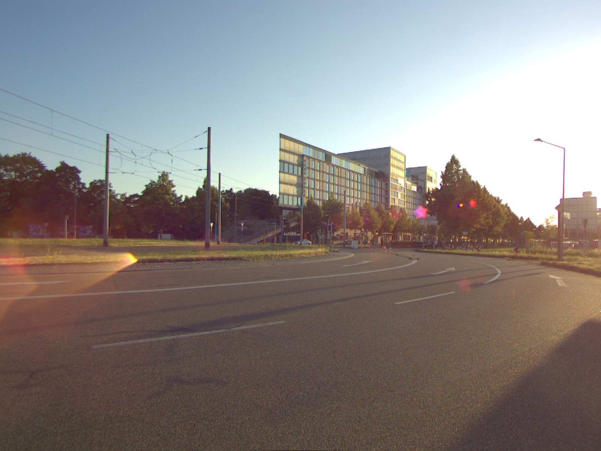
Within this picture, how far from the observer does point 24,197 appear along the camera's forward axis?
246 feet

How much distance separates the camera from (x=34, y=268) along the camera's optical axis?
11.7m

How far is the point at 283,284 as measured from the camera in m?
9.84

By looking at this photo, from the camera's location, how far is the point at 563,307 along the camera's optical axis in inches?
307

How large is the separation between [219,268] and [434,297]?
24.9 ft

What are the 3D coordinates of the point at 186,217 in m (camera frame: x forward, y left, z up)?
(70.12, 21.52, 1.52)

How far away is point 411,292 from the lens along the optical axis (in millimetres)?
9198

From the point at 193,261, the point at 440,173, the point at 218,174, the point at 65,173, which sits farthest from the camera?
the point at 65,173

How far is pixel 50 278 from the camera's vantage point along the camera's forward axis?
9.72m

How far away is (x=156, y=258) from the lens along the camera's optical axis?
15.0m

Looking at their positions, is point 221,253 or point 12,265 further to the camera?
point 221,253

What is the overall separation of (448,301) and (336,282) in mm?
3279

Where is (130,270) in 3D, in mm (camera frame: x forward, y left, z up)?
(12021, 5538, -1416)

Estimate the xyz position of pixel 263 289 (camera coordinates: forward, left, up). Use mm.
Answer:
(9072, 903, -1506)

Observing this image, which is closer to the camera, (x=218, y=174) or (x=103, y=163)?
(x=103, y=163)

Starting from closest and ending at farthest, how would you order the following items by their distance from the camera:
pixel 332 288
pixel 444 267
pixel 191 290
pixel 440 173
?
1. pixel 191 290
2. pixel 332 288
3. pixel 444 267
4. pixel 440 173

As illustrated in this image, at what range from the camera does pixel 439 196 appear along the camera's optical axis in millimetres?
58552

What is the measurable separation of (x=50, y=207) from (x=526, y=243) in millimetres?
83942

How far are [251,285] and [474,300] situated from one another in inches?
210

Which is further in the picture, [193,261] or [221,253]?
[221,253]

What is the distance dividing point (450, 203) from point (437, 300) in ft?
177

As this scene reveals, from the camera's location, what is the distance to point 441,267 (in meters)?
16.4

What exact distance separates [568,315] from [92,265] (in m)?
13.4
